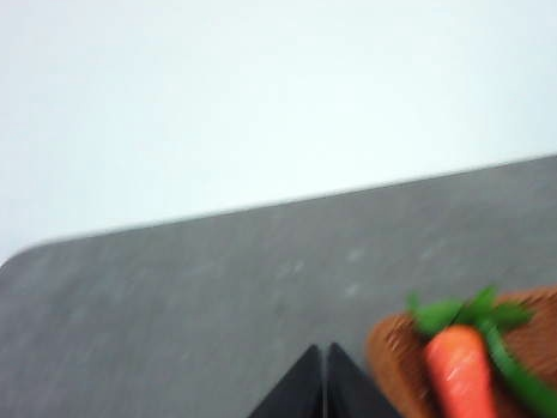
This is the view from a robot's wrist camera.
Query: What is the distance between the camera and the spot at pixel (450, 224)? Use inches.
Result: 26.0
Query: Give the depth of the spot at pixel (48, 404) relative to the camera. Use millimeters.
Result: 479
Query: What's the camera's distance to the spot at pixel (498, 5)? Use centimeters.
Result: 72.7
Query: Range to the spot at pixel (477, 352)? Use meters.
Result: 0.347
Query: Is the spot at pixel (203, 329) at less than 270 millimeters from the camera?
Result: No
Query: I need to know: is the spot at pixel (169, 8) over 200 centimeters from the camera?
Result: No
